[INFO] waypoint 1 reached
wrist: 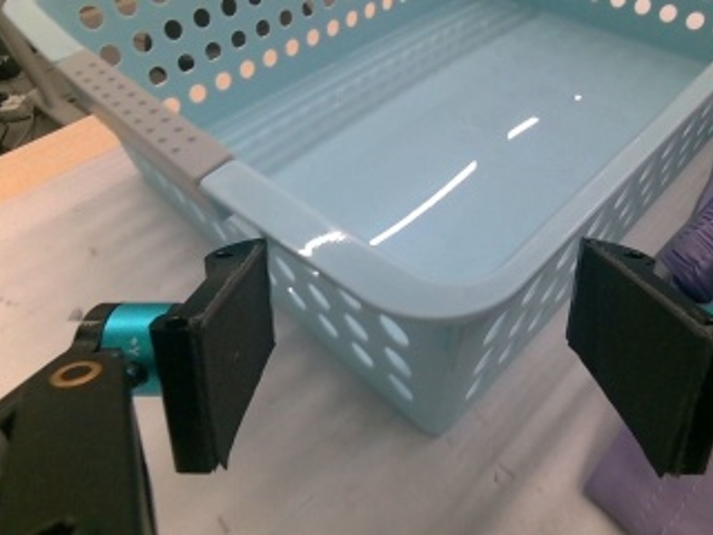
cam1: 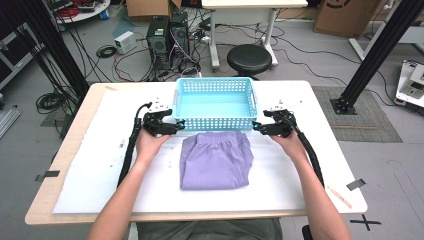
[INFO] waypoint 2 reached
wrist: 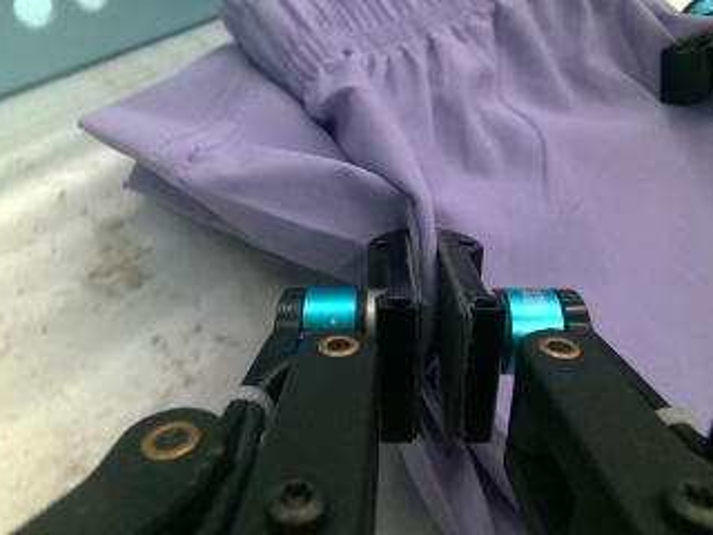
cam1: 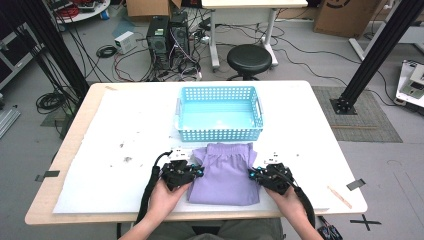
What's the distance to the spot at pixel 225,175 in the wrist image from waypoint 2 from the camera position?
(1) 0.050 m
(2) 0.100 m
(2) 0.100 m
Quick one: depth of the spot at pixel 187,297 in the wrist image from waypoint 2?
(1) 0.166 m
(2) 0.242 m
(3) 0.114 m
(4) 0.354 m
(3) 0.114 m
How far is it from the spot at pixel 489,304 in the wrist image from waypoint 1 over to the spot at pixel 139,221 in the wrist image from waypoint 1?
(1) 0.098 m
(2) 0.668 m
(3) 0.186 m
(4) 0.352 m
(3) 0.186 m
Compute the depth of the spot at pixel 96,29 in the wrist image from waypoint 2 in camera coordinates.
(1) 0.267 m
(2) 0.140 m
(2) 0.140 m
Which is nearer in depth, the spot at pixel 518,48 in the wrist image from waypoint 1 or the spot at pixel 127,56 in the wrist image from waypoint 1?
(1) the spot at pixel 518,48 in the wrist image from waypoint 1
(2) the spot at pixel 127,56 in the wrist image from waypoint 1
(2) the spot at pixel 127,56 in the wrist image from waypoint 1
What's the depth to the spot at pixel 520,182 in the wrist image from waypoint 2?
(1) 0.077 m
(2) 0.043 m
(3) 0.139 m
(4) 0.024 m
(3) 0.139 m
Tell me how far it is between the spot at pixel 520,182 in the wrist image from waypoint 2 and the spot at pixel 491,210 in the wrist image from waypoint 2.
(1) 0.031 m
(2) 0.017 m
(2) 0.017 m
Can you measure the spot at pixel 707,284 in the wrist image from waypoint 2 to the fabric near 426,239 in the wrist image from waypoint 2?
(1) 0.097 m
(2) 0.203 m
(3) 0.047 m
(1) 0.097 m
